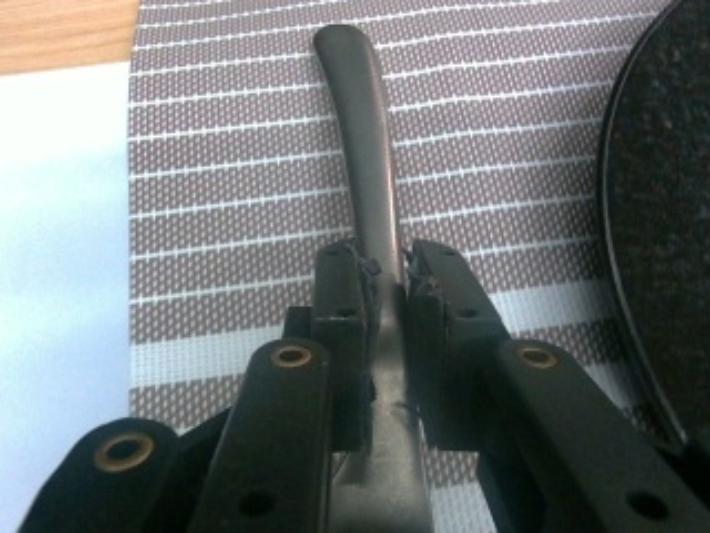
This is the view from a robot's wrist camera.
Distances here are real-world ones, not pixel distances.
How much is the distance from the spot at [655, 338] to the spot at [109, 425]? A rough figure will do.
107 mm

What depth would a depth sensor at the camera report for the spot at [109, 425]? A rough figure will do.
61 mm

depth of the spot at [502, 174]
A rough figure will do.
144 mm

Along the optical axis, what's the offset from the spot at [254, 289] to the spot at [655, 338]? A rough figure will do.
-24 mm

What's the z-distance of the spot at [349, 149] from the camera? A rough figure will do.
124 mm

